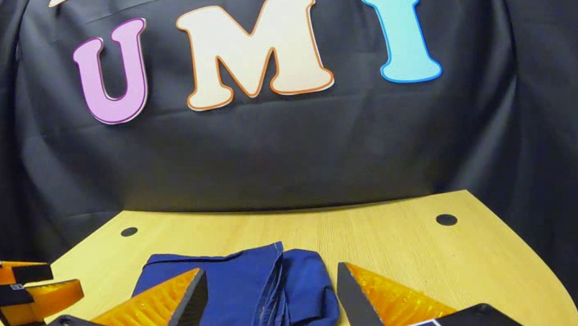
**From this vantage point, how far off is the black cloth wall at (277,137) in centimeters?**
69.3 cm

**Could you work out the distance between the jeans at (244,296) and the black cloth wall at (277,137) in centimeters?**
45.2 cm

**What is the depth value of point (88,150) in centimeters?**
66.4 cm

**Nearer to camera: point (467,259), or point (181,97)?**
point (467,259)

